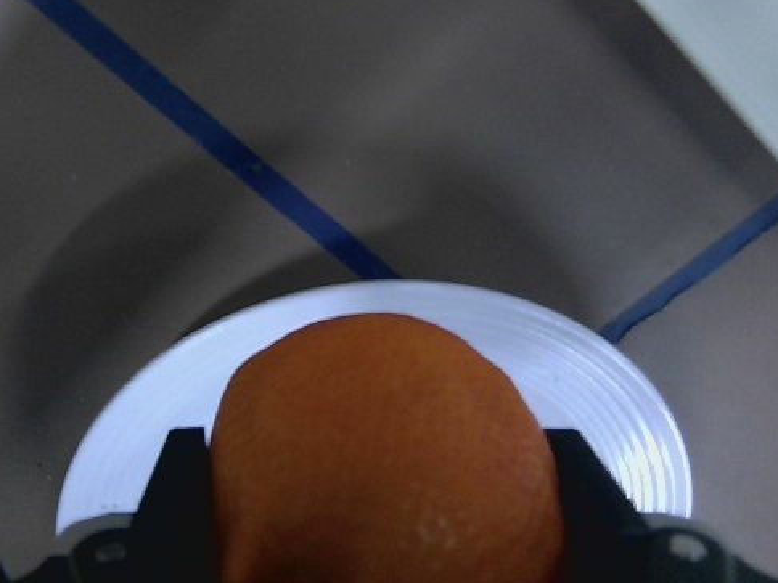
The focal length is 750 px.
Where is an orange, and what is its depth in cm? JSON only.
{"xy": [380, 455], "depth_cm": 11.9}
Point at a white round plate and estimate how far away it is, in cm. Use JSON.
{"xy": [581, 386], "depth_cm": 24.3}
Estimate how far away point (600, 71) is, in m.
0.23
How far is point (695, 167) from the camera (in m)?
0.25
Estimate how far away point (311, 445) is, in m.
0.12
